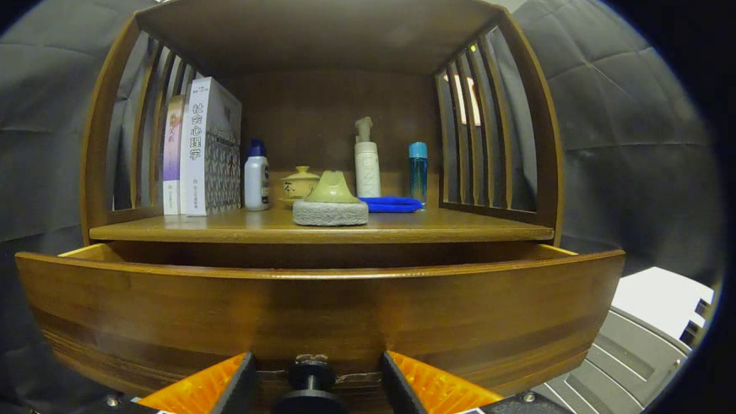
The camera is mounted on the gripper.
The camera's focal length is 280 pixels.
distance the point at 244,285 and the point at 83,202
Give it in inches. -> 10.4 inches
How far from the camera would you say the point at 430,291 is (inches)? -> 5.5 inches
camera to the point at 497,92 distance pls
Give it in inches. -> 13.9 inches
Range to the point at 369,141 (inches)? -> 20.9 inches
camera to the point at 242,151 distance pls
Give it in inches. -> 21.6 inches
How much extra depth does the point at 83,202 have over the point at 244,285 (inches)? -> 2.4 inches
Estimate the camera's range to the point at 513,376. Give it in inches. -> 6.2 inches
